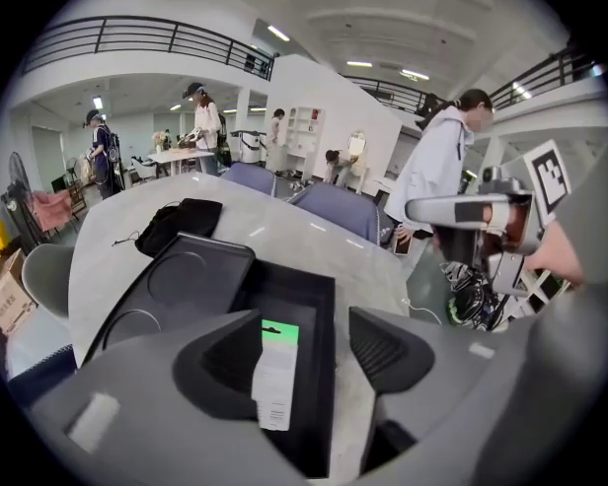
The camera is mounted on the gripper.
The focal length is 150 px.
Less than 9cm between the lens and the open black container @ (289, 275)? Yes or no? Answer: No.
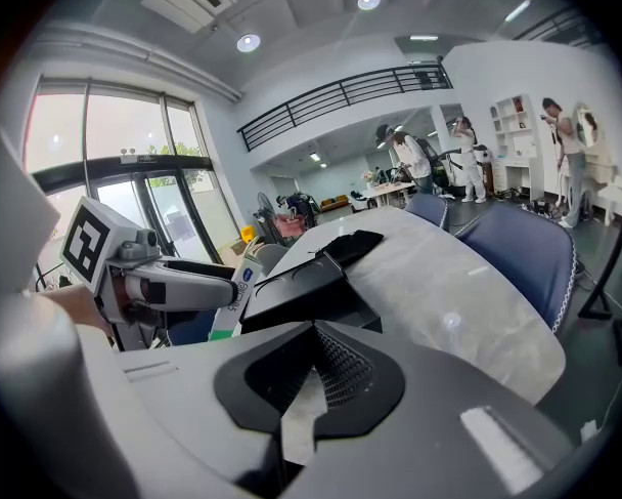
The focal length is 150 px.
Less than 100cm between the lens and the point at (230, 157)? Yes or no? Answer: No.
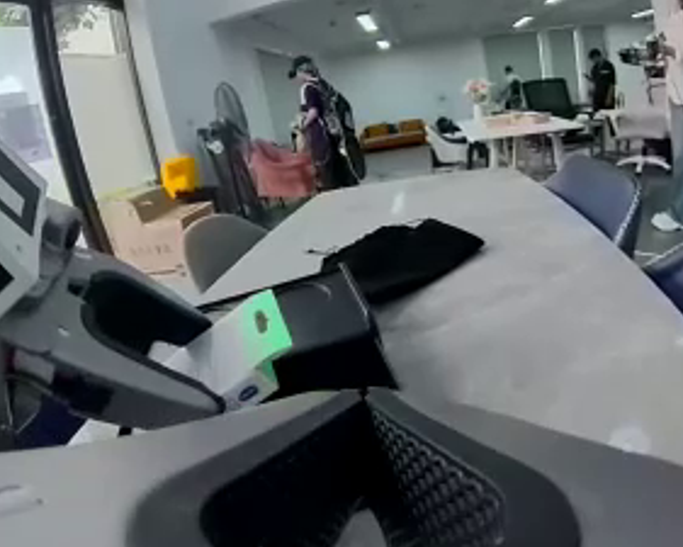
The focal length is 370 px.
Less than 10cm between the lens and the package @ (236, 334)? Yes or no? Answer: No.
